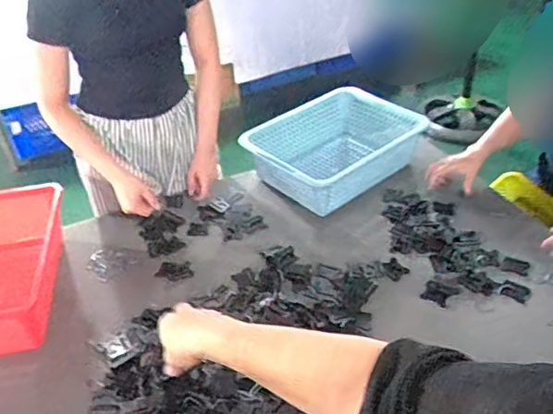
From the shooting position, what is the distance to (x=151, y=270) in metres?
1.20

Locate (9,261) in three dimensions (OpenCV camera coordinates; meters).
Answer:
(-0.589, 0.121, 1.235)

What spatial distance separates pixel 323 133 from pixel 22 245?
0.83m

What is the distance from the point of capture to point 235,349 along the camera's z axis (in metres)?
0.52

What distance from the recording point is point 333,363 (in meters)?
0.45

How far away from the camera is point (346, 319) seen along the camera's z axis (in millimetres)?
1032

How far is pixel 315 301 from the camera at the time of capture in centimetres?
107.1

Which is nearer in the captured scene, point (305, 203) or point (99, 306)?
point (99, 306)

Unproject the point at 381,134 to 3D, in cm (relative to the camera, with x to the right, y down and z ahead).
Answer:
(30.4, -21.0, 161.9)

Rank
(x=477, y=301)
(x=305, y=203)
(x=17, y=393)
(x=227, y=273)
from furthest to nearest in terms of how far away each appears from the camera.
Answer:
(x=305, y=203) > (x=227, y=273) > (x=477, y=301) > (x=17, y=393)

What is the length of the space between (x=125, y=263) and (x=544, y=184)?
108.5cm

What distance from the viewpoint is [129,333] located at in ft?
3.43

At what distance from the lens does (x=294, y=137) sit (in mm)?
1537

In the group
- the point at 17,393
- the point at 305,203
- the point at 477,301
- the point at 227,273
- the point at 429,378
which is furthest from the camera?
the point at 305,203

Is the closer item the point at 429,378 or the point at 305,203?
the point at 429,378

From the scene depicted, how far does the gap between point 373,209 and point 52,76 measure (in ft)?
2.54

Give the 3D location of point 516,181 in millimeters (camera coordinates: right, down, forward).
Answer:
(640, -68, 1492)

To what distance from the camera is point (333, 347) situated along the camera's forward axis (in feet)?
1.51

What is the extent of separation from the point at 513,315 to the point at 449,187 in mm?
391

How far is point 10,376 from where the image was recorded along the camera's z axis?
3.174 feet

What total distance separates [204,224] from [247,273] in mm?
220

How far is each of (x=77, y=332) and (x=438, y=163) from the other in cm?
92.3
